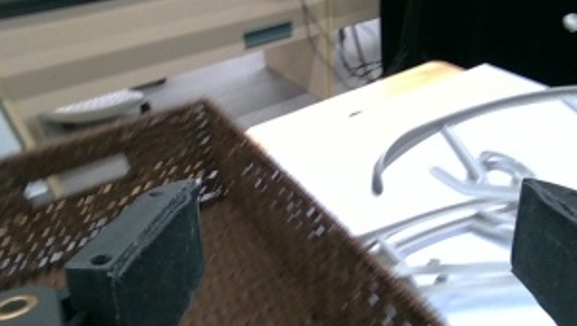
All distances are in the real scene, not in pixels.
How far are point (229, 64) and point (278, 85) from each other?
41.9cm

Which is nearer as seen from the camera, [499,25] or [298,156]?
[298,156]

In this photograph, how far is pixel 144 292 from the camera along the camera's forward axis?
0.246 feet

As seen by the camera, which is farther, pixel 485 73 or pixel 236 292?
pixel 485 73

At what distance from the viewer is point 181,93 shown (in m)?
2.13

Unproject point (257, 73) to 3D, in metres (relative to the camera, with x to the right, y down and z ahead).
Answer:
(-0.159, -0.473, 2.251)

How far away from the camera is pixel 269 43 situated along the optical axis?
5.403ft

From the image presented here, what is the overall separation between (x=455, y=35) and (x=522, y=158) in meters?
1.13

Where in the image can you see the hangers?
(485, 227)

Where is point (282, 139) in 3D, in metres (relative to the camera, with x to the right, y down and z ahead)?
(-0.007, -0.033, 0.585)

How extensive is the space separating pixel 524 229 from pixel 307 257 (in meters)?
0.21

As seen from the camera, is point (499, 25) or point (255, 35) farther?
point (255, 35)

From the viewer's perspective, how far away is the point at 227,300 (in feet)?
1.11

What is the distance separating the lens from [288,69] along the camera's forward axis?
211.1 cm

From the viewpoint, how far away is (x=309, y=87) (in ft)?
6.60

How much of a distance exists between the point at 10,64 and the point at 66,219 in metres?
1.11

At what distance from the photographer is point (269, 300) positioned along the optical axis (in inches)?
13.22

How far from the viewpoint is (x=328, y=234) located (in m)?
0.25
